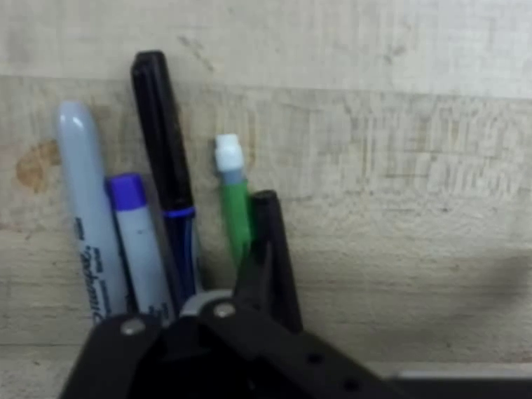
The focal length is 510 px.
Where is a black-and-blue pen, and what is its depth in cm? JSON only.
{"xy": [153, 93], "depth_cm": 14.1}
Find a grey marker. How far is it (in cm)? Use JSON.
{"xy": [78, 135], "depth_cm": 14.4}
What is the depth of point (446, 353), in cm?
18.1
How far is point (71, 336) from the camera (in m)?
0.17
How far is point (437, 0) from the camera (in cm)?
14.7
